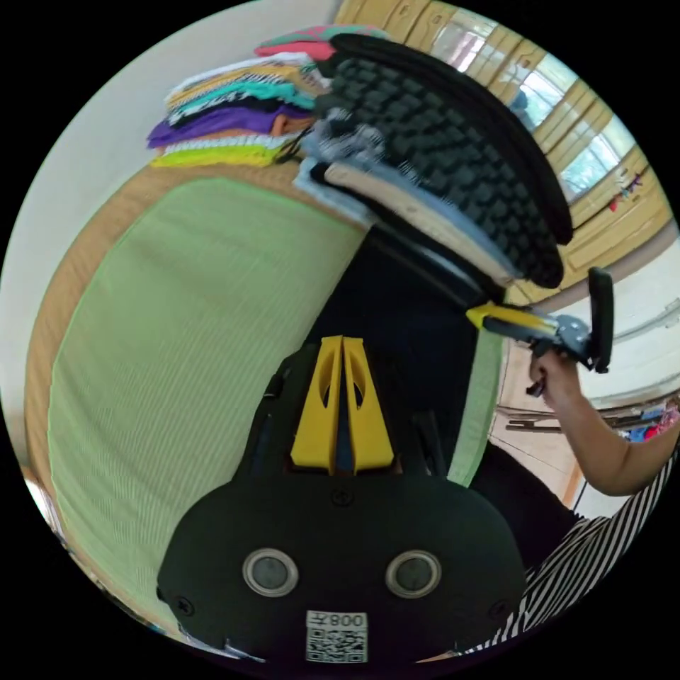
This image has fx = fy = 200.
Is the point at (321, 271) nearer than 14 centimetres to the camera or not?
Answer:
No
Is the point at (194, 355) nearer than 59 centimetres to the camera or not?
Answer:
Yes
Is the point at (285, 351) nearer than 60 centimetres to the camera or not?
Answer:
Yes
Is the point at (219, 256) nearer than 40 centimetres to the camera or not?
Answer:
Yes
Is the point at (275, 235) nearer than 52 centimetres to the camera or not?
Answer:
Yes
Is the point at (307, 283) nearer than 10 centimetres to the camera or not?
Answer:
No
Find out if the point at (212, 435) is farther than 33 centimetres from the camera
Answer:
No
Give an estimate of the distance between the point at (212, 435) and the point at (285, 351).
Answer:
16.3 centimetres
